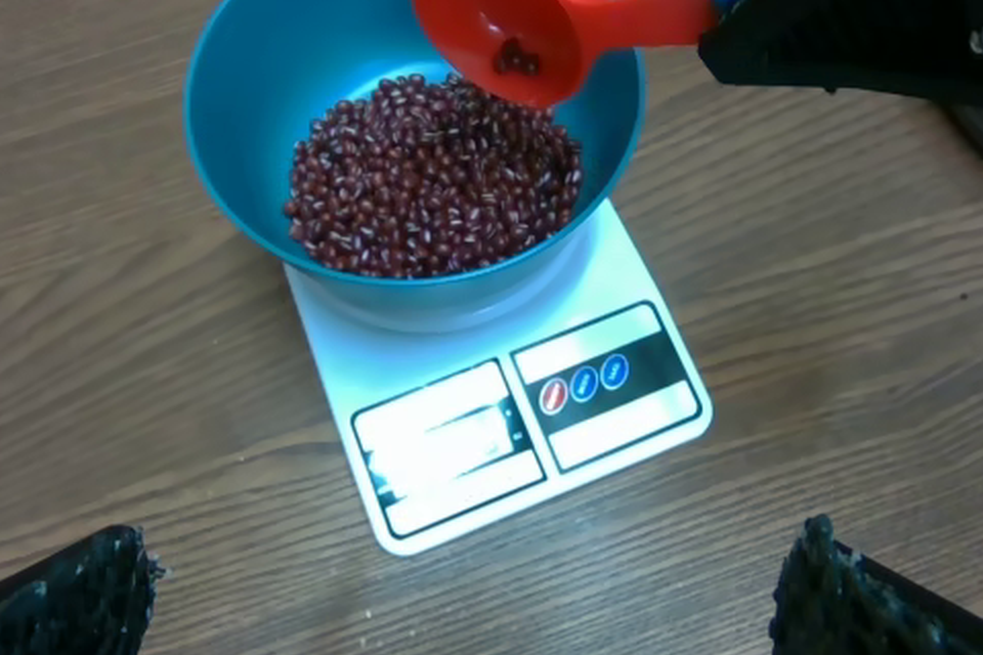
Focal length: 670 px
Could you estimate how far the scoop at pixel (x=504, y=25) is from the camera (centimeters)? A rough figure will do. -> 22 cm
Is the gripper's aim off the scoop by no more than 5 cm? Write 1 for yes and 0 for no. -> 0
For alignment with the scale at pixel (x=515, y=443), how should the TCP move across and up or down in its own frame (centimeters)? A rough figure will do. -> right 2 cm, down 9 cm
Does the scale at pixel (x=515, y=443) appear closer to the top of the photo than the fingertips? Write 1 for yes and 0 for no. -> 1
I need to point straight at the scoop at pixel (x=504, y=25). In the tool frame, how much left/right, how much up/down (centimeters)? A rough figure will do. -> right 1 cm, up 7 cm
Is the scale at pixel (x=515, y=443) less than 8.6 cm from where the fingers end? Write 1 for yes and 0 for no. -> 0
